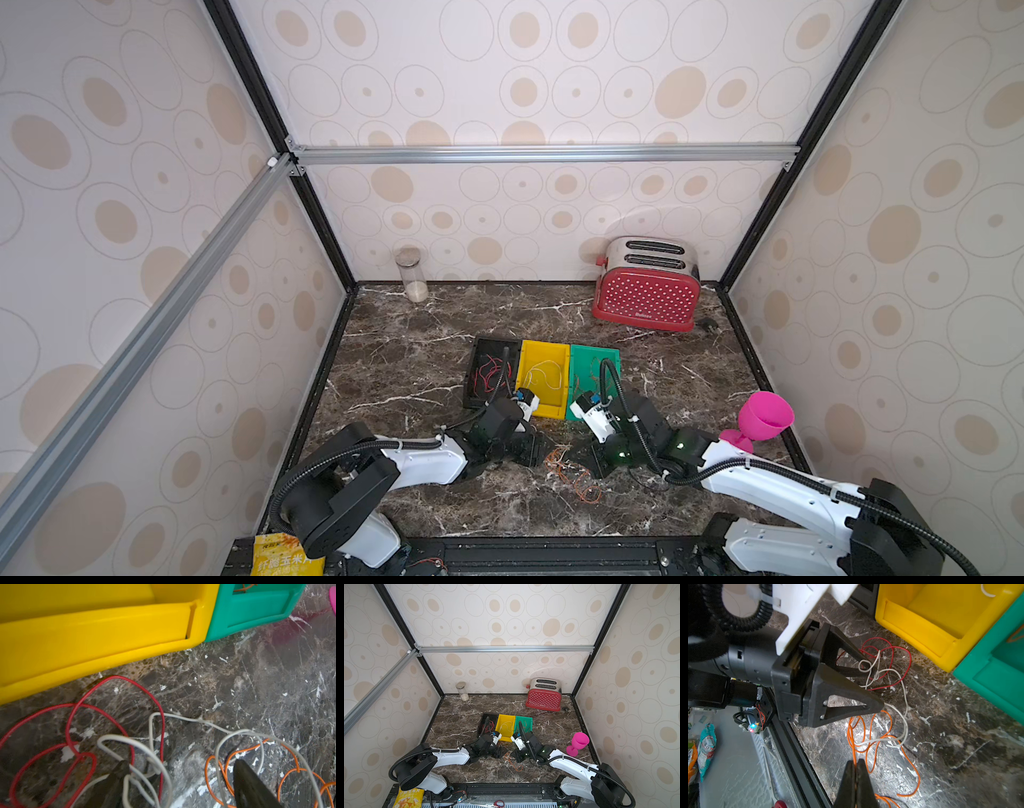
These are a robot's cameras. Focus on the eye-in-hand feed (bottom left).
[INFO] the green bin at [255, 609] from gripper fingertips: 12 cm
[INFO] the yellow bin at [73, 638] depth: 7 cm
[INFO] the yellow bin at [73, 638] offset from gripper (L/R): left 4 cm
